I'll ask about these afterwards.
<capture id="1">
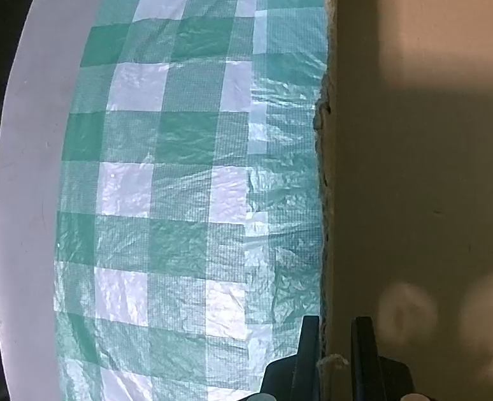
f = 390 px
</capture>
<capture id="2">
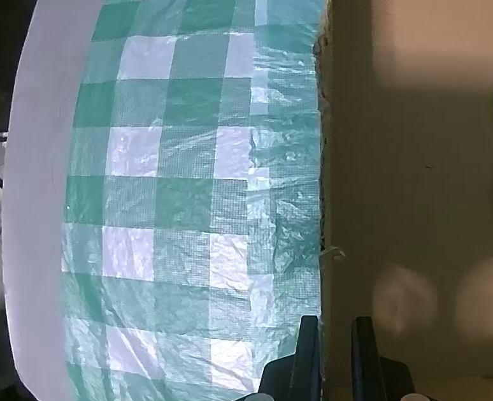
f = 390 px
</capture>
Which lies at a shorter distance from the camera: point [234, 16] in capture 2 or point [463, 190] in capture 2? point [463, 190] in capture 2
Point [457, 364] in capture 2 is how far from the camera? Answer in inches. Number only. 7
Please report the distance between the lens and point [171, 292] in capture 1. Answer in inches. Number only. 8
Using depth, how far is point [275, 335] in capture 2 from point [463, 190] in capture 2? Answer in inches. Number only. 5
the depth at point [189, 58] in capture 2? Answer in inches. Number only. 9
